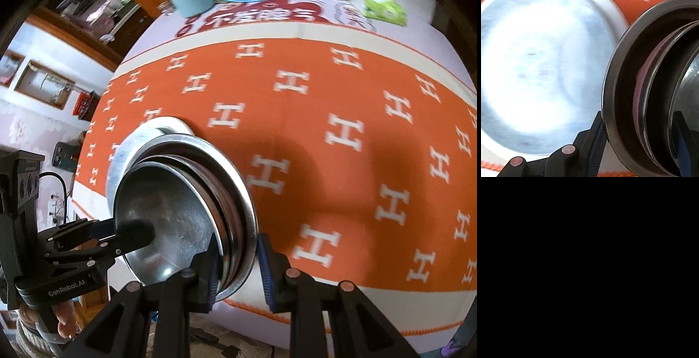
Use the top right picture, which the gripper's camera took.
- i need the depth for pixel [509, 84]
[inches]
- 8 in
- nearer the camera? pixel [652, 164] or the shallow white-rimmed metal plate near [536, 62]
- pixel [652, 164]
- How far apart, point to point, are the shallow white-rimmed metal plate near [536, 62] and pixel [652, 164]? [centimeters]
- 15 cm
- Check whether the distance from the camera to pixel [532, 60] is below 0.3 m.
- yes
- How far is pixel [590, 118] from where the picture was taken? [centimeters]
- 19 cm
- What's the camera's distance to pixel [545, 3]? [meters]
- 0.19 m
